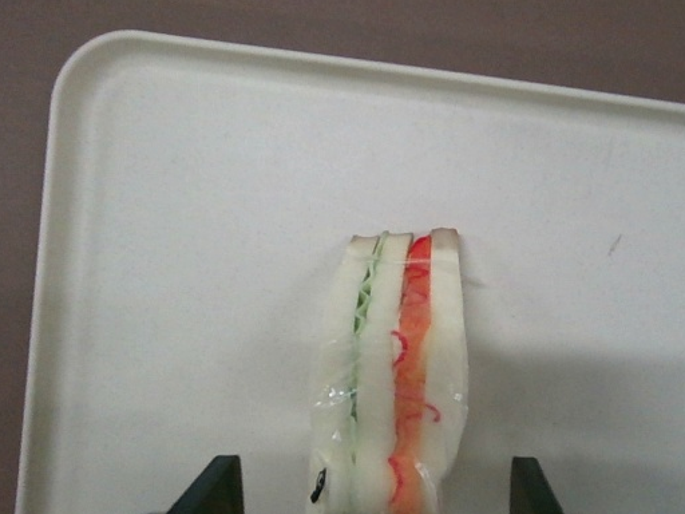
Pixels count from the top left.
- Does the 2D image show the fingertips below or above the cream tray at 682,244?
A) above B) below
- B)
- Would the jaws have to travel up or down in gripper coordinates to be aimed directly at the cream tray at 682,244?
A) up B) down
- A)
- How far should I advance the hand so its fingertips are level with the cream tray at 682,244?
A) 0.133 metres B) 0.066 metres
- B)
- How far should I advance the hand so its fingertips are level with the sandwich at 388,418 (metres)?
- 0.013 metres
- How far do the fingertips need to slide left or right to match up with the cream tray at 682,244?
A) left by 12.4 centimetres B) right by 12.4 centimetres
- B)
